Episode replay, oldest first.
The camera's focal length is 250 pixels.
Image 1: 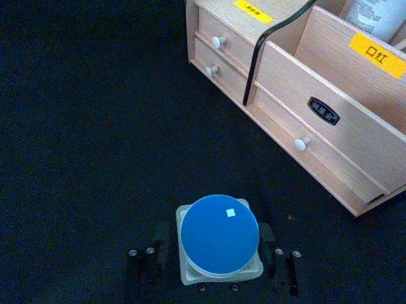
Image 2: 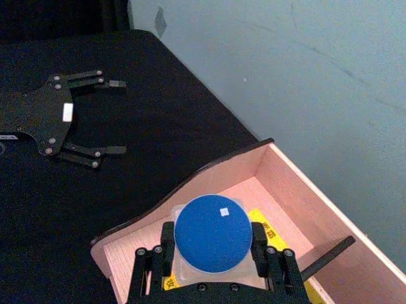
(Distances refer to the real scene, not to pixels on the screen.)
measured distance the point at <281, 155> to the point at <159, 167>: 205 mm
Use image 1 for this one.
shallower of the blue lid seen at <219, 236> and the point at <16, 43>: the blue lid seen at <219, 236>
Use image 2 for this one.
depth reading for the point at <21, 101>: 236 mm
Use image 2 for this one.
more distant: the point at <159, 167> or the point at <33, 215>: the point at <159, 167>
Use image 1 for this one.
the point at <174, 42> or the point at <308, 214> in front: the point at <308, 214>
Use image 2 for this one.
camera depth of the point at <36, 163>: 359 mm
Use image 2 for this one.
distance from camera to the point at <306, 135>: 359 mm
